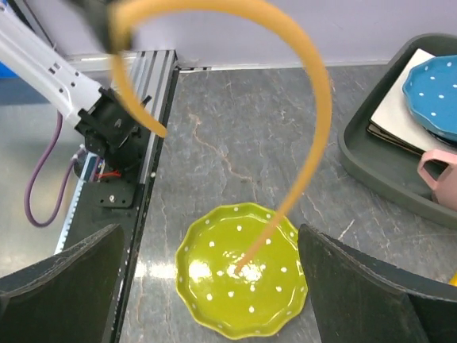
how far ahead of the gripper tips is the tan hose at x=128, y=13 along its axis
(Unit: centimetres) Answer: About 2.8 centimetres along the axis.
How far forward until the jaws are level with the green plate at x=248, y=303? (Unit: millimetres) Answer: Around 78 millimetres forward.
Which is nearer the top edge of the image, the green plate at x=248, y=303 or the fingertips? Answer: The fingertips are closer to the top edge than the green plate at x=248, y=303.
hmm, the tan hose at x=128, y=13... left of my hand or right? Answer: The tan hose at x=128, y=13? left.
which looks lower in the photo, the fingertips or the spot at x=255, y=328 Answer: In the photo, the spot at x=255, y=328 appears lower than the fingertips.
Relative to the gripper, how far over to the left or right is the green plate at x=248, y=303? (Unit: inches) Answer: Around 2.0 inches to the right.
